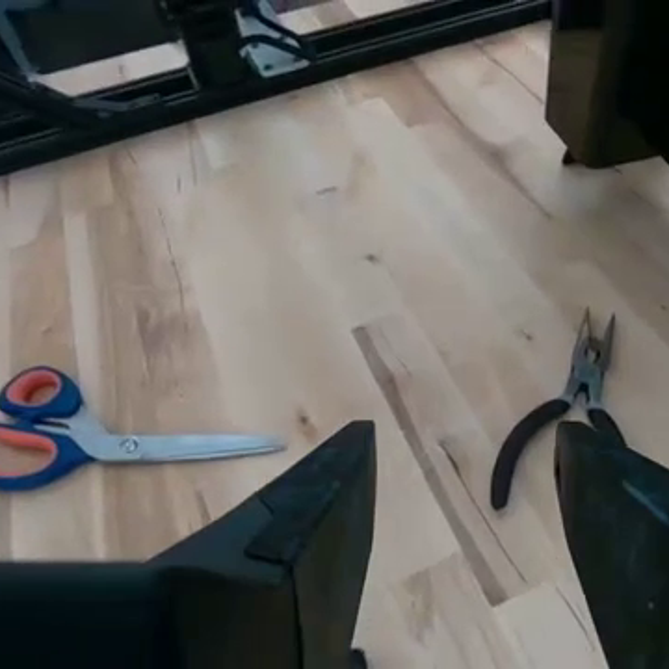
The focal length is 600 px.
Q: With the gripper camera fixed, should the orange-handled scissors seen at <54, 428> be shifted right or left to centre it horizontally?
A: Right
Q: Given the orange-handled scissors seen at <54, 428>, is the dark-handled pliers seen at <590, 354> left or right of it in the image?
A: Right
